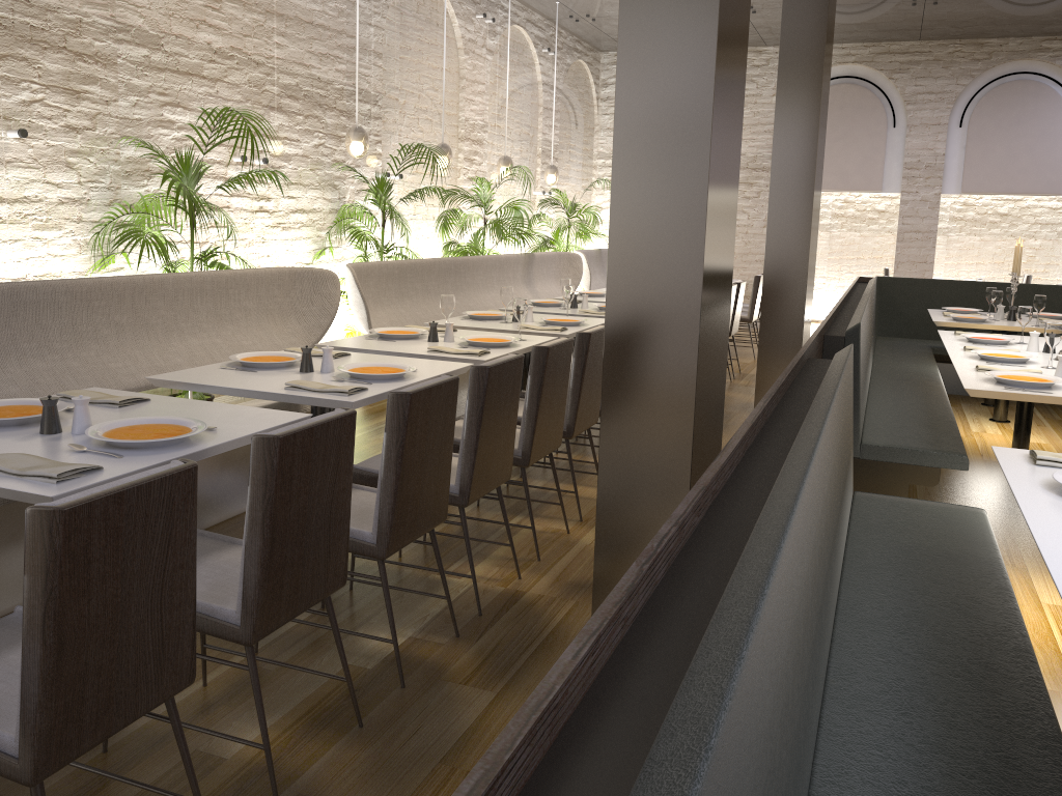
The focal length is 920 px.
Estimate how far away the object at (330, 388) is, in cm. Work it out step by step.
Edges: (285, 384), (364, 390)
True span: about 29.6 cm
Span in the image = sqrt((364 - 285)^2 + (390 - 384)^2) = 79 px
Distance = focal length * true span / span in the image = 920 * 29.6 / 79 = 344.7 cm
